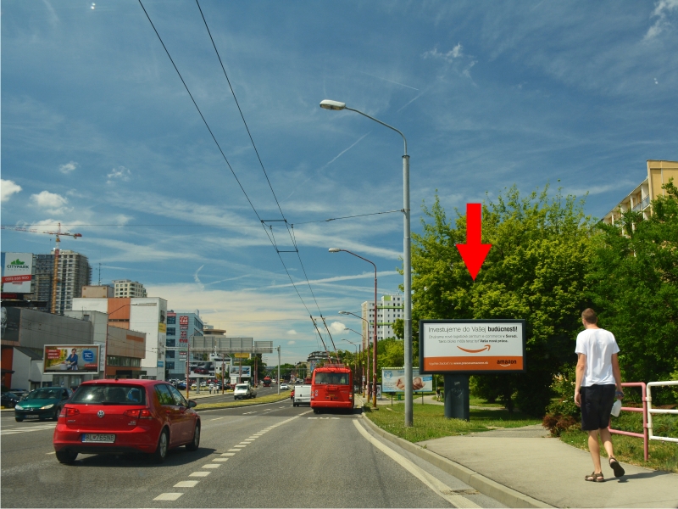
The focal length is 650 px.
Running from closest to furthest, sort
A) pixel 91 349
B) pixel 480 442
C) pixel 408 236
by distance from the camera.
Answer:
pixel 480 442
pixel 408 236
pixel 91 349

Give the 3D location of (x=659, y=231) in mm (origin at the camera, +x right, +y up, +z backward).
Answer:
(12276, 892, -25016)

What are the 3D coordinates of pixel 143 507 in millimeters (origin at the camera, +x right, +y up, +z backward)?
(-2140, -2771, -7160)

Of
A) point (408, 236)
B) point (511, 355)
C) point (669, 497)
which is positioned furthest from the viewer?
point (511, 355)

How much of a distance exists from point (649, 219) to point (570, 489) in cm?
2213

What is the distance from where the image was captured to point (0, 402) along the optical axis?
49.4m

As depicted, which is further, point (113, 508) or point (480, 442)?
point (480, 442)

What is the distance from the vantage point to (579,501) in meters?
6.73

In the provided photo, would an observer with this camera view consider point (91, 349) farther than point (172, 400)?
Yes

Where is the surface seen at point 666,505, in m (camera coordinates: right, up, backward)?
(3.15, -2.41, -6.28)

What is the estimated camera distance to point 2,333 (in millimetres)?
64938

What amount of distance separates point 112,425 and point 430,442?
6.90 metres

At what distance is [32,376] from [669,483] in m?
72.3

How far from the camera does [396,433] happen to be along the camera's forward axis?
17.2m

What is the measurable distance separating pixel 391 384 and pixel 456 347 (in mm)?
29377

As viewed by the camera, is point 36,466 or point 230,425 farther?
point 230,425

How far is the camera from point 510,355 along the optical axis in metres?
25.5

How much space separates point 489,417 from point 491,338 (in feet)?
21.8

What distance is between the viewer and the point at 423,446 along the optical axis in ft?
43.5

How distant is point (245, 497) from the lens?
792 cm

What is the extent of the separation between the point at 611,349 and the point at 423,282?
2598 centimetres

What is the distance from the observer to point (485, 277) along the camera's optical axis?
3216cm

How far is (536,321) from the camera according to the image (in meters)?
29.4
